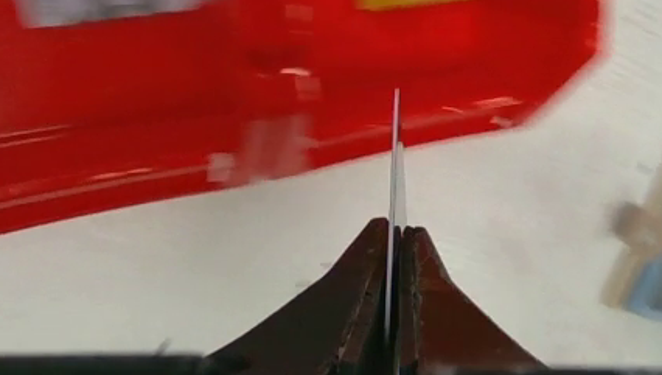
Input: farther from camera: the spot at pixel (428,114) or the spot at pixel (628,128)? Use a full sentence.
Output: Depth comparison of the spot at pixel (428,114) and the spot at pixel (628,128): the farther is the spot at pixel (628,128).
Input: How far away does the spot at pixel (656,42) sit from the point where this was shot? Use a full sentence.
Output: Looking through the camera, the spot at pixel (656,42) is about 33.5 cm away.
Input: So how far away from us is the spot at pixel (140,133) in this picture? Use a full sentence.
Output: Seen from the camera, the spot at pixel (140,133) lies at a depth of 26.2 cm.
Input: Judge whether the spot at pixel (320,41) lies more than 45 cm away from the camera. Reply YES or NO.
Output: NO.
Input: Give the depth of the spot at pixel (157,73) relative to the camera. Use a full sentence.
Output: Looking through the camera, the spot at pixel (157,73) is about 26.5 cm away.
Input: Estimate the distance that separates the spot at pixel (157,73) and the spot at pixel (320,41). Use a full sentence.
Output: The segment joining the spot at pixel (157,73) and the spot at pixel (320,41) has a length of 6.5 cm.
